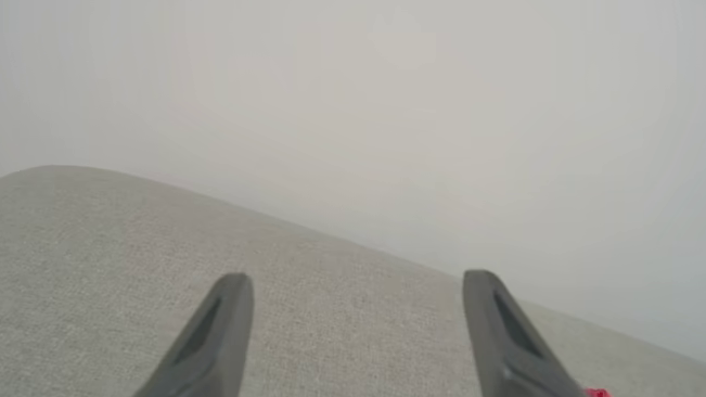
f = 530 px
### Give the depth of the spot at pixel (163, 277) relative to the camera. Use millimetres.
353 mm

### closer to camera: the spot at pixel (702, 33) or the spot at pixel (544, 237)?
the spot at pixel (702, 33)

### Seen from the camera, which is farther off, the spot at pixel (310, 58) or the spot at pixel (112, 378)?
the spot at pixel (310, 58)

